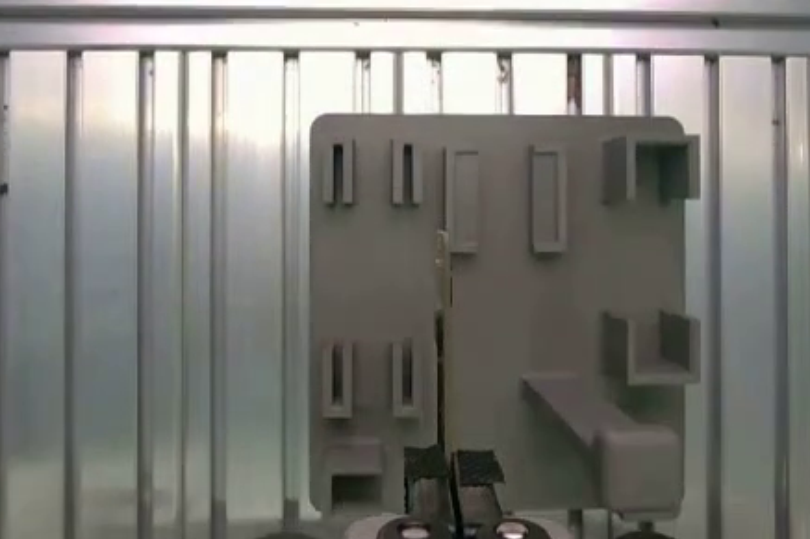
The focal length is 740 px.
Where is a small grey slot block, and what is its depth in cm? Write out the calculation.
Position in the image: (666, 165)
Edges: (603, 170), (697, 170)
Size in the image = 697 − 603 = 94 px
True size ≈ 4.7 cm
Depth = focal length × true size ÷ size in the image = 740 × 4.7 ÷ 94 = 37.0 cm
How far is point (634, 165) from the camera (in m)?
0.369
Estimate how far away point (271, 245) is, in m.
0.406
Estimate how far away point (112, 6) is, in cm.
40.4
